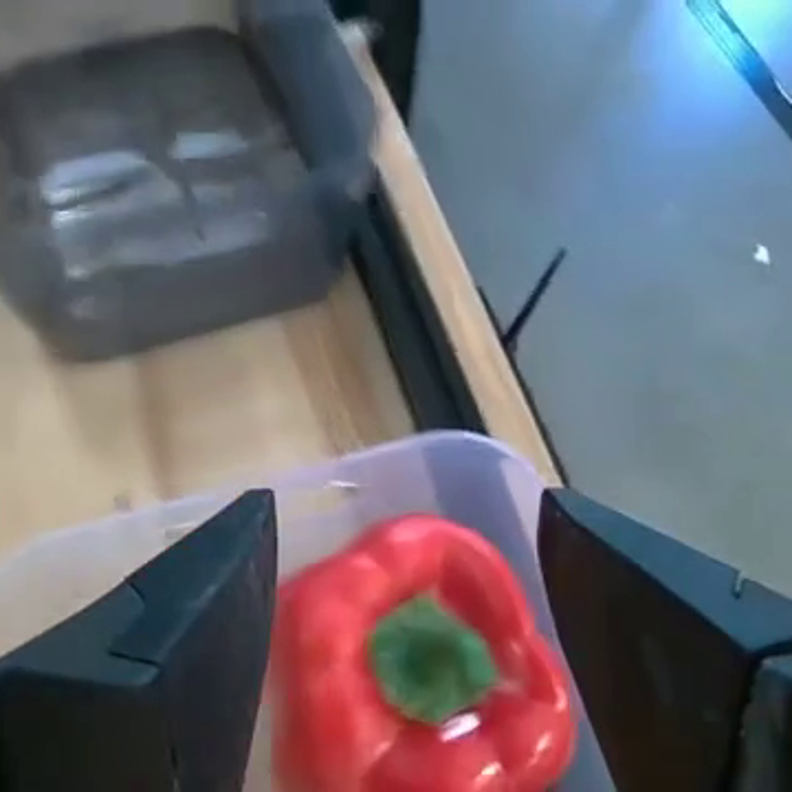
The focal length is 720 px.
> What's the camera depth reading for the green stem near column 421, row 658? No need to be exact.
15cm.
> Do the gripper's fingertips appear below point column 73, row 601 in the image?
No.
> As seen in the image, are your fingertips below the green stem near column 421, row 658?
No.
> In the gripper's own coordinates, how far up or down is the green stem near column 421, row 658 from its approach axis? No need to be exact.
Down: 5cm.
